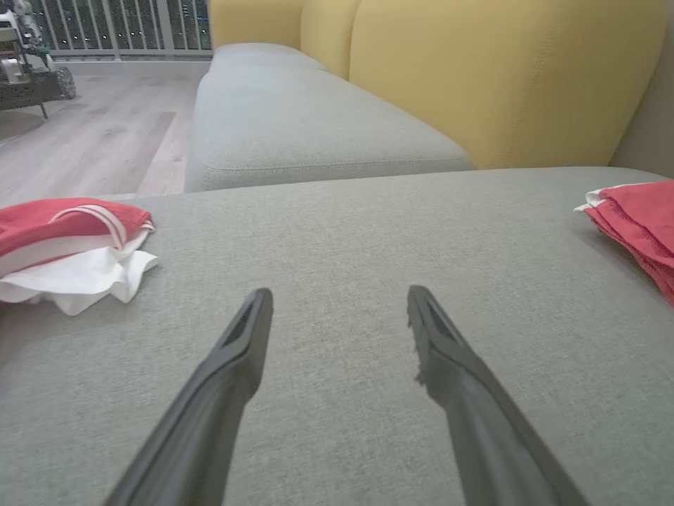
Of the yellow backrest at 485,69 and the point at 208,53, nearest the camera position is the yellow backrest at 485,69.
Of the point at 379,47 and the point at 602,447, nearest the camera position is the point at 602,447.
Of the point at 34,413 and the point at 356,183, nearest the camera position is the point at 34,413.
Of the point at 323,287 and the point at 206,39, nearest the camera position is the point at 323,287.
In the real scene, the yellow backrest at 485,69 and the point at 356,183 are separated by 493 millimeters, point to point.
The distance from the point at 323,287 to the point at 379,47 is 1241 millimeters.
